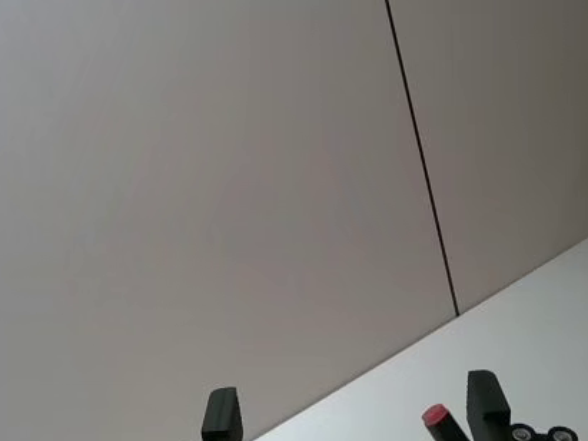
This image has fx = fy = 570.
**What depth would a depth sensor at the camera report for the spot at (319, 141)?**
roughly 0.520 m

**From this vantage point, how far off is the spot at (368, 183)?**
roughly 0.552 m

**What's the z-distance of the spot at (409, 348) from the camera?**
roughly 0.603 m

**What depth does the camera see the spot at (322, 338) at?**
roughly 0.560 m

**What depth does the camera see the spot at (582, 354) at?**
roughly 0.520 m

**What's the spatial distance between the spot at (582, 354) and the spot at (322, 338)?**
roughly 0.250 m

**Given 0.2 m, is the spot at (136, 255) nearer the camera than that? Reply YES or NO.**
NO

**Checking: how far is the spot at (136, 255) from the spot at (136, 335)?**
roughly 0.068 m

